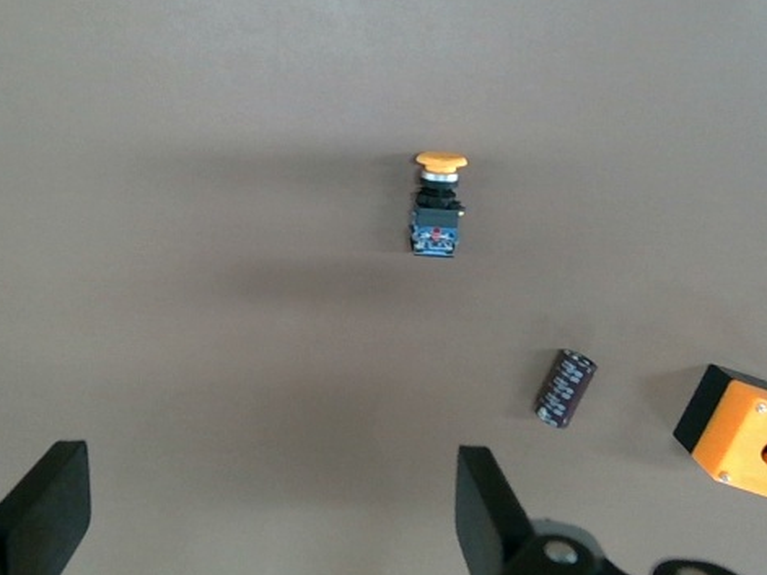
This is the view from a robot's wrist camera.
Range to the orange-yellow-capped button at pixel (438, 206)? Roughly 49.5 cm from the viewpoint.
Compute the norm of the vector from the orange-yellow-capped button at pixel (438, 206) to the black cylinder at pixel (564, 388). Best guess: 19.6 cm.
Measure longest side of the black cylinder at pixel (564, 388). Roughly 6.5 cm at its longest.
